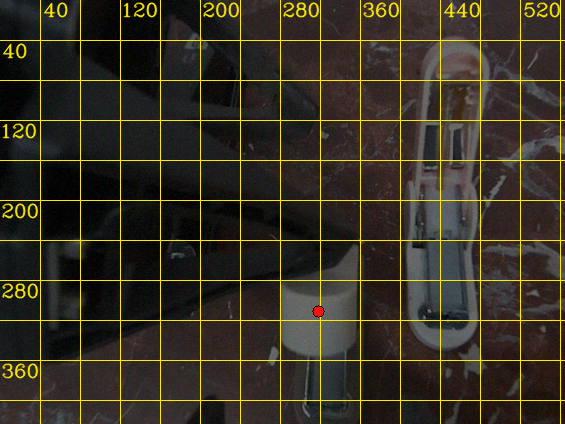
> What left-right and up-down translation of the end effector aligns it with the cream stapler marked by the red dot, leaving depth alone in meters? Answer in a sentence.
That's 0.004 metres to the right and 0.020 metres up.
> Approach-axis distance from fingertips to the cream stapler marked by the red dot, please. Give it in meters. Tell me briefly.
0.013 metres in the pointing direction.
